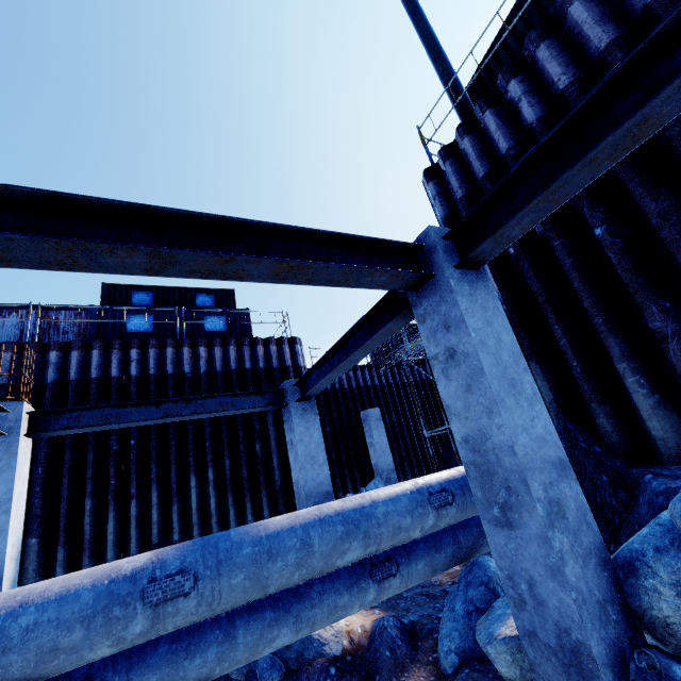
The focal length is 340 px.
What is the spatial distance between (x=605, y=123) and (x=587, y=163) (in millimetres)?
274

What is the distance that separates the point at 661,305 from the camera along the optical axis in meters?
3.82

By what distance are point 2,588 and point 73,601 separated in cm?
326

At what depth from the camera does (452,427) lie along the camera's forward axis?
10.8 feet

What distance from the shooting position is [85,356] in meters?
10.3

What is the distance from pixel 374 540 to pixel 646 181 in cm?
518

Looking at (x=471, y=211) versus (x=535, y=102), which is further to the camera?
(x=535, y=102)

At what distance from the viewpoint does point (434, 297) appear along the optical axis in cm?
346

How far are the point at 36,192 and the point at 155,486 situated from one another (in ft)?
31.5

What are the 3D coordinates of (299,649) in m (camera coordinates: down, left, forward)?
(4.36, 0.58, 4.80)

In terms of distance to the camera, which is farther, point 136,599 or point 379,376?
point 379,376

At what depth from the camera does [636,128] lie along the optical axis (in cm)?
219

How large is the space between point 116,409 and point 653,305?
8139 millimetres

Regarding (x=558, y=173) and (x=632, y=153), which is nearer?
(x=558, y=173)

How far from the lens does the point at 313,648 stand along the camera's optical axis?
4773 mm

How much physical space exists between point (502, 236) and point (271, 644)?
4.76 meters

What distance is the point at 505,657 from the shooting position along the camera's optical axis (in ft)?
9.89

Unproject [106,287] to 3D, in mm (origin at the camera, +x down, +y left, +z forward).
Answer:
(-2487, 11029, 16078)

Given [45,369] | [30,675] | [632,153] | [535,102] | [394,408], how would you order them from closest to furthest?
[30,675], [632,153], [535,102], [45,369], [394,408]

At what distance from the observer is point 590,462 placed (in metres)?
4.11

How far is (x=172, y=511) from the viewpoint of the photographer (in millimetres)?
9516

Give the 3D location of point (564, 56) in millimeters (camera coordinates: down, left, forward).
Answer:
(-3897, -3078, 4680)

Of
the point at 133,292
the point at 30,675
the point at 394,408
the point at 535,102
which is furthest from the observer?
the point at 394,408
